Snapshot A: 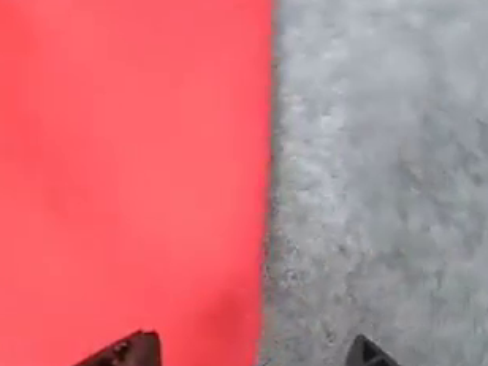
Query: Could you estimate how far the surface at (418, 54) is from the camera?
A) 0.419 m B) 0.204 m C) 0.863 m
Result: B) 0.204 m
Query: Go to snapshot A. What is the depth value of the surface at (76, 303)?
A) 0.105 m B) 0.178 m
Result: B) 0.178 m
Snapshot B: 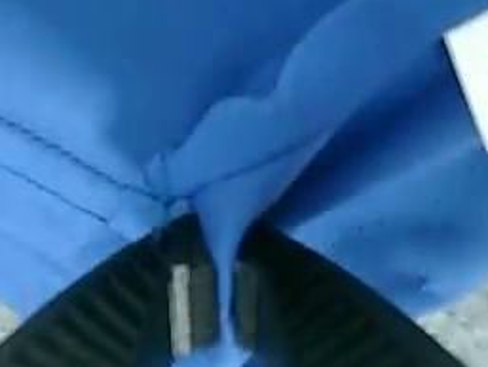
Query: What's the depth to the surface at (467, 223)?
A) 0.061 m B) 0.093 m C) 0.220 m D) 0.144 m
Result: D) 0.144 m
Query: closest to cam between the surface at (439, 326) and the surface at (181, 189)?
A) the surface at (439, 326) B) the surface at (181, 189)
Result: B) the surface at (181, 189)
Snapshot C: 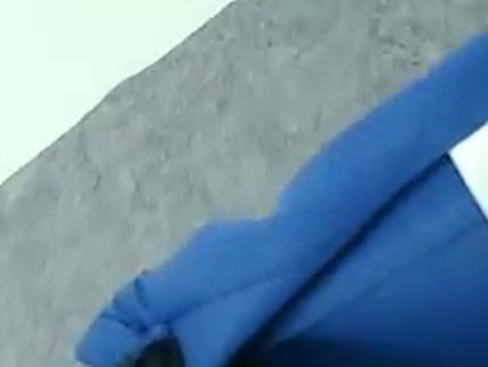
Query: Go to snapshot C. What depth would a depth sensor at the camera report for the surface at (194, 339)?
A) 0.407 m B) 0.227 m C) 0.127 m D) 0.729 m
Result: C) 0.127 m
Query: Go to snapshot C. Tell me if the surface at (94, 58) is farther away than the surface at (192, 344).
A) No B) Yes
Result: B) Yes
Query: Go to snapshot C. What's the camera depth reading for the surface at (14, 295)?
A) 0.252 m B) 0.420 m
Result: B) 0.420 m
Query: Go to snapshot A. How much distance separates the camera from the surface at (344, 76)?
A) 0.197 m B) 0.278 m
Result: A) 0.197 m
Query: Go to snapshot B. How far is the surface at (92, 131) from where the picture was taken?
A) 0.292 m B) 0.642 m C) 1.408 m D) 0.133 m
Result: D) 0.133 m
